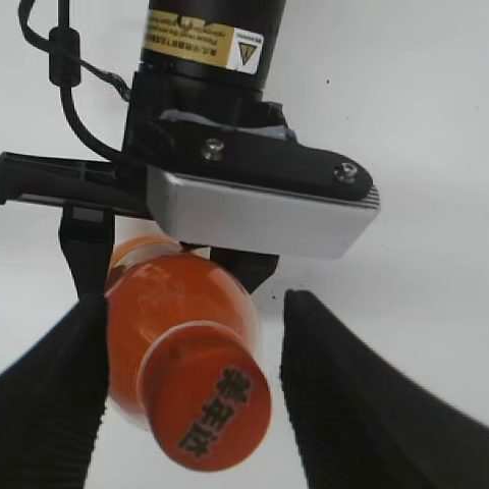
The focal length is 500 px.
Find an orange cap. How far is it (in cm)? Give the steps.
Position in the image: (205, 391)
Opposite edges: (167, 336), (242, 461)
Size in pixels = √((242 − 167)² + (461 − 336)²) = 146 px
Actual size ≈ 3.4 cm
Distance from the camera = focal length × actual size ÷ size in pixels = 500 × 3.4 ÷ 146 = 11.6 cm
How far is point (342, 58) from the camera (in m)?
0.36
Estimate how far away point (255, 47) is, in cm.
19.6
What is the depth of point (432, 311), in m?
0.38
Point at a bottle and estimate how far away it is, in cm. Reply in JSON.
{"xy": [186, 377], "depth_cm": 11.5}
